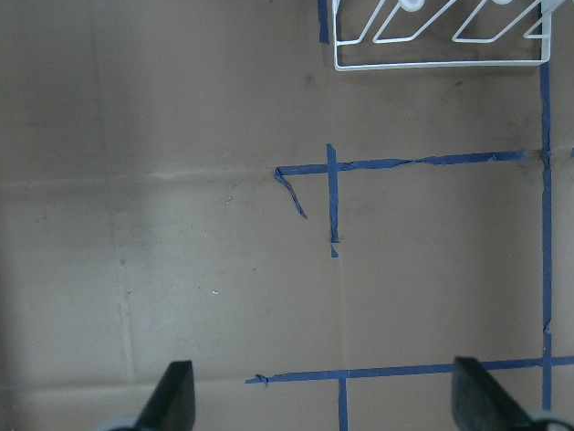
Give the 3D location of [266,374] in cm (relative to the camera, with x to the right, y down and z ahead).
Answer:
(-2.4, 18.7, 49.7)

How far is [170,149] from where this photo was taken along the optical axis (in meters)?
0.473

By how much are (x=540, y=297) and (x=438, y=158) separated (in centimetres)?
20.1

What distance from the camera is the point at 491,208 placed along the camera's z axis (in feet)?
1.553

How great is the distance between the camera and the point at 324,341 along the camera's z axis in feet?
1.614

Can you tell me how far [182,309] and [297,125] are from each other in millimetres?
248

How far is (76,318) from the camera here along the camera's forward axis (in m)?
0.494

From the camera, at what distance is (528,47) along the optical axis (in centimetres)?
45.4

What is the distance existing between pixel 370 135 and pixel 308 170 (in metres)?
0.079

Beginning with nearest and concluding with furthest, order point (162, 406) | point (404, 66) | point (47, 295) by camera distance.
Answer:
point (162, 406), point (404, 66), point (47, 295)

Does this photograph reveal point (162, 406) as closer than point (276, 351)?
Yes

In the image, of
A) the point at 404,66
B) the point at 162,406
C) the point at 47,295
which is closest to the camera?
the point at 162,406

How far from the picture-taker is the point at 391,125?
0.466 m

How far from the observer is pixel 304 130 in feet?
1.536

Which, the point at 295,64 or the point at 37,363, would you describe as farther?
the point at 37,363

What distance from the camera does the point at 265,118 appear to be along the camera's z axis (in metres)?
0.468

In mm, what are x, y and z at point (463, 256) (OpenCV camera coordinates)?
(201, 46, 479)

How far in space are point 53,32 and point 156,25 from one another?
11.4 cm

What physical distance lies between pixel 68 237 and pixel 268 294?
23.7 centimetres

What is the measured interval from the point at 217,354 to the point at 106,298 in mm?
145

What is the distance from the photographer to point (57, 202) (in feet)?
1.577

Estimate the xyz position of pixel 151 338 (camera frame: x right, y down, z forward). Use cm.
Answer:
(-15.7, 14.3, 49.5)

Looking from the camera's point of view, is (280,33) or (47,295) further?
(47,295)
